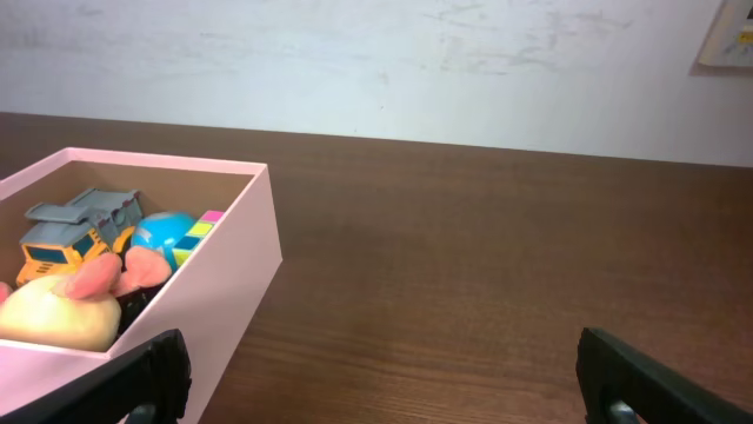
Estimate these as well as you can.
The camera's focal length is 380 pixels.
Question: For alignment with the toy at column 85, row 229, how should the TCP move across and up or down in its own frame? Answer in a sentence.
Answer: Move 227 millimeters left and 65 millimeters down.

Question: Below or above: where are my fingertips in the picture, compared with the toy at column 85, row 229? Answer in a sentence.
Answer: The fingertips appear below the toy at column 85, row 229 in the picture.

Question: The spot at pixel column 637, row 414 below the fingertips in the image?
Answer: Yes.

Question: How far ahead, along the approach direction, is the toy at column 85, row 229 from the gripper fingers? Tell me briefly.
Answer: Close to 190 millimeters.

